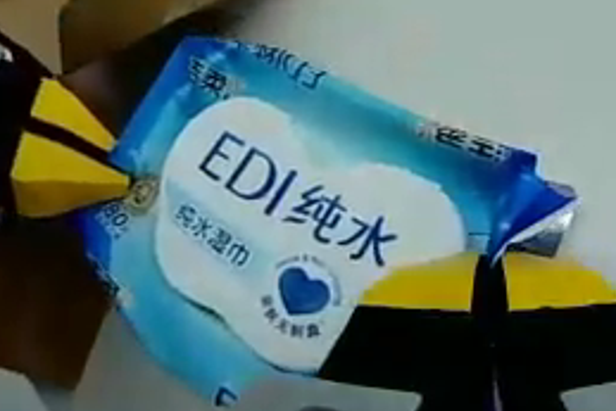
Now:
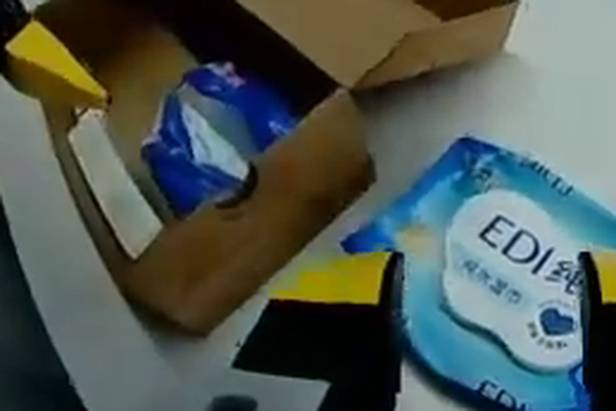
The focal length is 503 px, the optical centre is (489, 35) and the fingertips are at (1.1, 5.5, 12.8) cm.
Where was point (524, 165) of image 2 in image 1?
[261, 55]
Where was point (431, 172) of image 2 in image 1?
[153, 95]
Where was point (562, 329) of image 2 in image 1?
[311, 303]
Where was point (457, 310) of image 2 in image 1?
[171, 279]
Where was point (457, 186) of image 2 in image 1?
[184, 106]
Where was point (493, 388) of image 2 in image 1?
[229, 396]
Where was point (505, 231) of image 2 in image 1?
[232, 155]
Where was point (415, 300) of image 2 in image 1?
[135, 270]
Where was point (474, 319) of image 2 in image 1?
[189, 292]
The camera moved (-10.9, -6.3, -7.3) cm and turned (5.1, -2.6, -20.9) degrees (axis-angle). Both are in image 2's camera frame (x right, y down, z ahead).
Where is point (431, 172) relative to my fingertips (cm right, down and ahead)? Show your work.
Same point in image 1: (153, 95)
Lens distortion: too large to triangulate
Depth ≈ 26.7 cm
Right of the camera ≈ -3.2 cm
Down from the camera ≈ 7.5 cm
Offset = (right, down, depth) − fingertips = (-3.2, 7.5, 26.7) − (1.1, 5.5, 12.8) = (-4.3, 2.0, 13.9) cm
Would the fingertips close on that exact spot? no
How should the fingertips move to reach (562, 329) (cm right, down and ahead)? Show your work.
Same point in image 1: (311, 303)
Lens distortion: too large to triangulate
Depth ≈ 20.2 cm
Right of the camera ≈ 3.4 cm
Down from the camera ≈ 13.6 cm
Offset = (right, down, depth) − fingertips = (3.4, 13.6, 20.2) − (1.1, 5.5, 12.8) = (2.3, 8.1, 7.4) cm
Would the fingertips close on that exact spot? no
